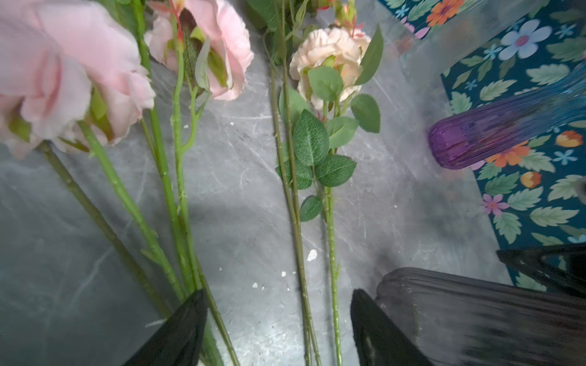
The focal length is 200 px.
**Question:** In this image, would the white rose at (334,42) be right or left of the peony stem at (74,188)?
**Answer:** Right

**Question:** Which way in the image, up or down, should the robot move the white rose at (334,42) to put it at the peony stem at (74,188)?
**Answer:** Down

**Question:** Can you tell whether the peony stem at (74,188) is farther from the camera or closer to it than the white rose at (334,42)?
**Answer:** Closer

